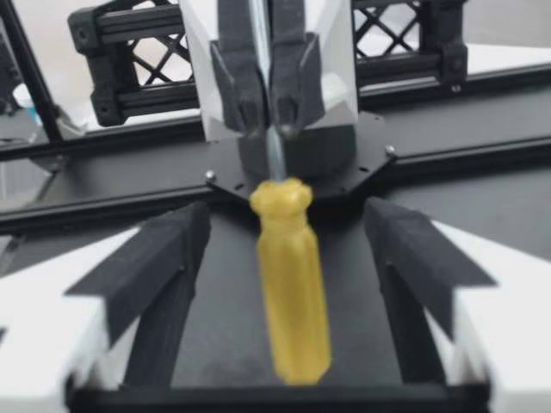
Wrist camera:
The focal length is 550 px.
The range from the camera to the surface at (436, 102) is twenty-eight inches.
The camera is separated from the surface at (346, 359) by sixteen inches.
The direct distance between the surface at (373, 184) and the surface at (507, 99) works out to ten inches.
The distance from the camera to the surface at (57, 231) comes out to twenty-three inches.
